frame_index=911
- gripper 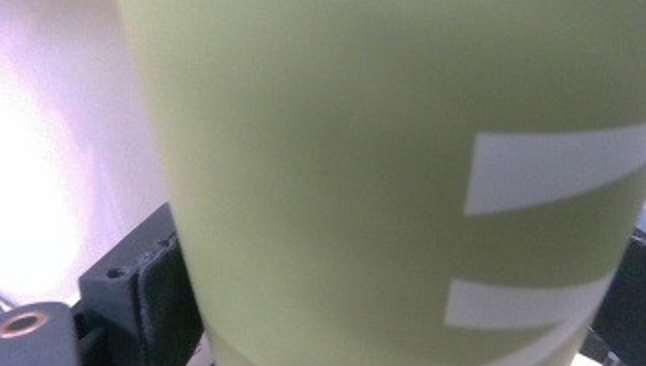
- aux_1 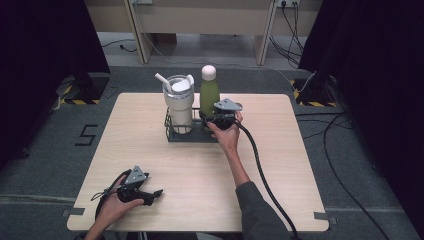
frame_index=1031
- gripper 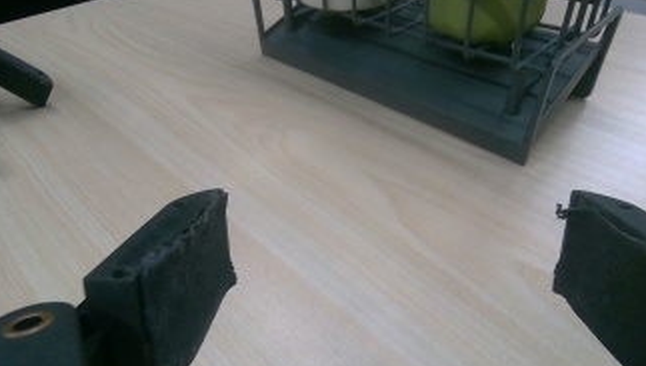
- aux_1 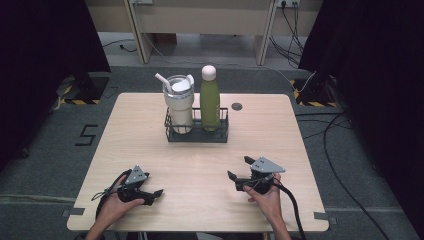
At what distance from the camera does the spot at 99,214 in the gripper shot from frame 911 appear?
4.4 inches

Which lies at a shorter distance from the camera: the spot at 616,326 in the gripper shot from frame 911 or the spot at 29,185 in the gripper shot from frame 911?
the spot at 616,326 in the gripper shot from frame 911

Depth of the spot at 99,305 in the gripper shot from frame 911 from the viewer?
2.6 inches

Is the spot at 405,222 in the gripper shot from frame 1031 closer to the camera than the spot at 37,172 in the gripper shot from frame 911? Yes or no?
no

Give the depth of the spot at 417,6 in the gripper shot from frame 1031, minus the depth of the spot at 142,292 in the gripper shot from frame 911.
9.6 inches

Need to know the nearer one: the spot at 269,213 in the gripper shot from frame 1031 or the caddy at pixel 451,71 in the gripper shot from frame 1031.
the spot at 269,213 in the gripper shot from frame 1031

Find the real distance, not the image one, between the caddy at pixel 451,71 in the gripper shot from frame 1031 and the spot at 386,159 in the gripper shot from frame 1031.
3.0 inches

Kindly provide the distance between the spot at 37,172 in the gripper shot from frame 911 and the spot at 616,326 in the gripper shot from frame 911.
4.9 inches

